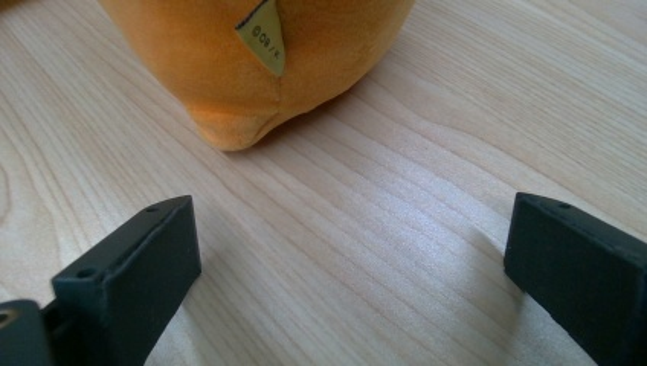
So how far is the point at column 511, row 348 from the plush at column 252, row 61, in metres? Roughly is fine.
0.10 metres.

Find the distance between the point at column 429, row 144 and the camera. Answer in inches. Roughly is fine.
5 inches.

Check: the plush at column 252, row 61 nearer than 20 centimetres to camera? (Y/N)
Y.

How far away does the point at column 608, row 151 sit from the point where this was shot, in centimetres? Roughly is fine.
12 centimetres.

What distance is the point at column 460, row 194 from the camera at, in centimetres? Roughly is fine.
11 centimetres.

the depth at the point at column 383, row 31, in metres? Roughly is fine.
0.09 metres.

